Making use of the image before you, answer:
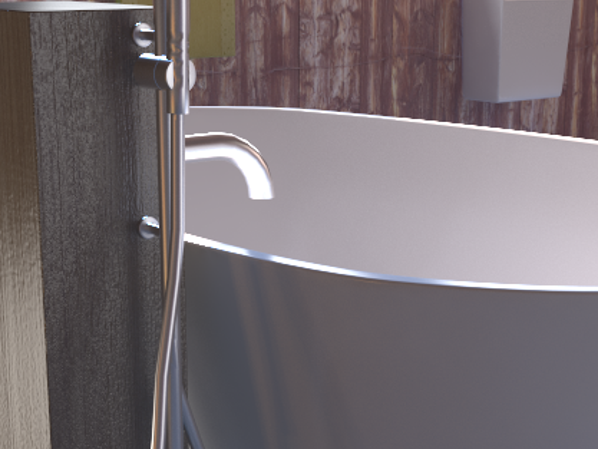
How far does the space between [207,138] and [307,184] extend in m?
1.38

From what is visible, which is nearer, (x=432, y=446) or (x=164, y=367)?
(x=164, y=367)

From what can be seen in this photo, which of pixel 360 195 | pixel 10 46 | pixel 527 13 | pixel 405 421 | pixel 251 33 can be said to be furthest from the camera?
pixel 527 13

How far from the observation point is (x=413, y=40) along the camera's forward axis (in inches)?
163

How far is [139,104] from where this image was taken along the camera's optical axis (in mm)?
1470

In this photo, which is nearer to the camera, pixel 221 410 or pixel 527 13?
pixel 221 410

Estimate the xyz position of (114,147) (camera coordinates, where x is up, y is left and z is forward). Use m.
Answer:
(0.09, 0.21, 1.46)

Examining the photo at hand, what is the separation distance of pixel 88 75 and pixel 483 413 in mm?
600

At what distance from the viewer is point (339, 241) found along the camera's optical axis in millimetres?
2988

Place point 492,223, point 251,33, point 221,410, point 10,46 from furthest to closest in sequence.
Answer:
point 251,33
point 492,223
point 221,410
point 10,46

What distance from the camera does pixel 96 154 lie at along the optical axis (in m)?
1.45

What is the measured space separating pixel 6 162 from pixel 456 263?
4.88ft

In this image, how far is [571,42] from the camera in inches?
182

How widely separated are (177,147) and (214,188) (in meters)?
1.69

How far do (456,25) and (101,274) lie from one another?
9.74 ft

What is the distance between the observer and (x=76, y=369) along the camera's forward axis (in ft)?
4.83

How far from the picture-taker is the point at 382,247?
2.91 metres

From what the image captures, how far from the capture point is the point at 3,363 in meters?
1.54

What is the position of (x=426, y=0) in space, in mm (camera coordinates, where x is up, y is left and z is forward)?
(722, -414, 4151)

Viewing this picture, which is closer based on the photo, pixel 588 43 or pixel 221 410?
pixel 221 410

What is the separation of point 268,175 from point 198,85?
195 cm

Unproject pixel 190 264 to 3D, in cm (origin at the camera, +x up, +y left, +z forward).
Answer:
(-5, 14, 167)

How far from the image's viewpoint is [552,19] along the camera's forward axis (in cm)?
428
